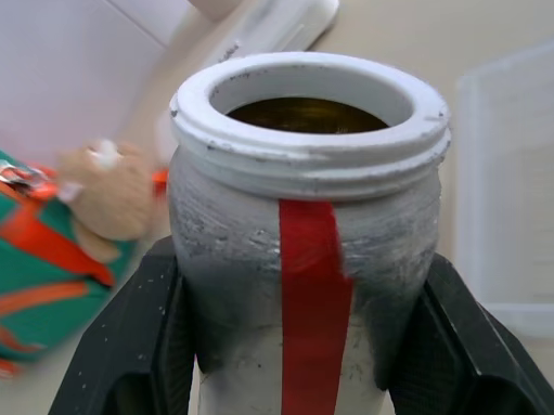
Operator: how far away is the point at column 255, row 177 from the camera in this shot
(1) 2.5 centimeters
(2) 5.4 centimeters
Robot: (2) 5.4 centimeters
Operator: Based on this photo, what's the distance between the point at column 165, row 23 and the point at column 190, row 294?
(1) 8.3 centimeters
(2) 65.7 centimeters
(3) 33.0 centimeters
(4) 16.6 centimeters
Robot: (2) 65.7 centimeters
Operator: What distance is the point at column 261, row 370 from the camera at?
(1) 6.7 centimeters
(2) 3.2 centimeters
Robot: (1) 6.7 centimeters
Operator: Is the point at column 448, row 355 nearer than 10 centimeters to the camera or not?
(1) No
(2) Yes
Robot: (2) Yes
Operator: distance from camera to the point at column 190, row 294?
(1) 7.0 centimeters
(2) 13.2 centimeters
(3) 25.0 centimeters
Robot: (1) 7.0 centimeters
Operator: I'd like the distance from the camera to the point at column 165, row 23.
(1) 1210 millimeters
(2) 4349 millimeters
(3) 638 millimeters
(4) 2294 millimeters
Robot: (3) 638 millimeters
